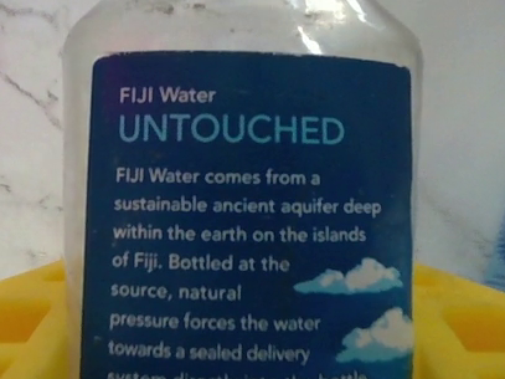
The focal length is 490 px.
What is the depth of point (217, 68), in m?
0.060
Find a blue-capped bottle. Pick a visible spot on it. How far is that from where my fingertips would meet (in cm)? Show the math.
Where the fingertips would meet: at (241, 278), depth ≈ 9.5 cm
Blue-capped bottle: at (242, 88), depth ≈ 6.0 cm
Ahead = object depth - fingertip depth = 6.0 - 9.5 = -3.5 cm
Right of the fingertips ≈ 0.0 cm
Down from the fingertips ≈ -3.4 cm
Straight-line distance = sqrt(ahead^2 + right^2 + down^2) = sqrt((-3.5)^2 + 0.0^2 + (-3.4)^2) = 4.9 cm
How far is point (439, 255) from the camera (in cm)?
13.6
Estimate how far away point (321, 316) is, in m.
0.056
